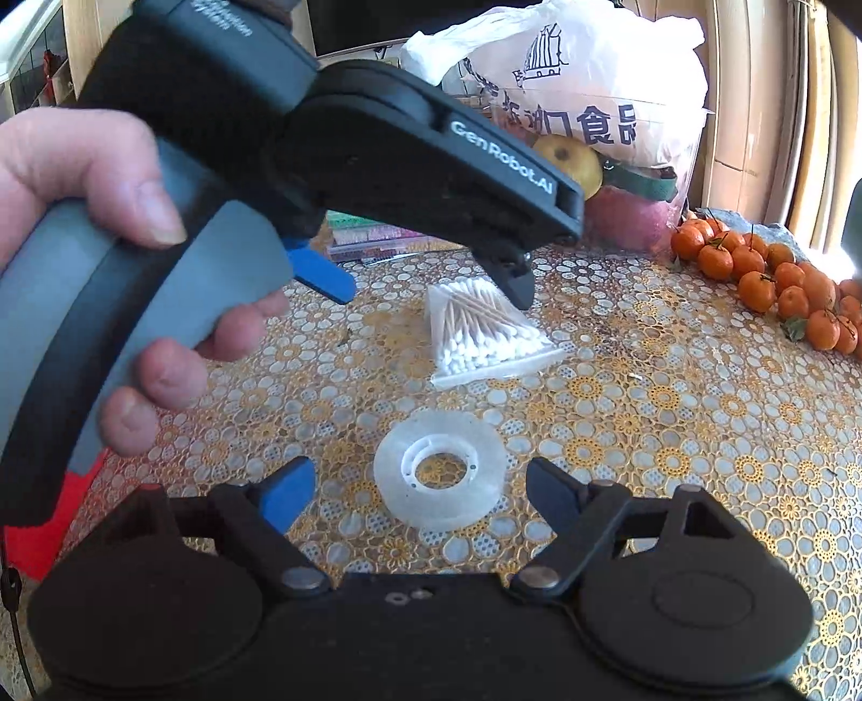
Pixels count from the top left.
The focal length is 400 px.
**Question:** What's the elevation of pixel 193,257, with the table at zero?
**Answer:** It's 13.1 cm up.

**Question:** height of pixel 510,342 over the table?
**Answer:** It's 1.6 cm up.

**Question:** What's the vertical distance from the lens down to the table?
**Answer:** The camera is at 16.2 cm.

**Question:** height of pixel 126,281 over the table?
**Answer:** Its height is 13.7 cm.

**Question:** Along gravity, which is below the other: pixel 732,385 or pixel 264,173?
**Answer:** Pixel 732,385 is lower.

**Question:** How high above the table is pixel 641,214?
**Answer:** It's 4.4 cm up.

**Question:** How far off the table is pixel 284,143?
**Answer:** It's 15.1 cm up.

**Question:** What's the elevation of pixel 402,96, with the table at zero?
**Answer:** It's 15.8 cm up.

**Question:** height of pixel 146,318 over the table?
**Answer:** Its height is 12.6 cm.

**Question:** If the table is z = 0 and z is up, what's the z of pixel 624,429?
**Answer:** It's 0.0 cm up.

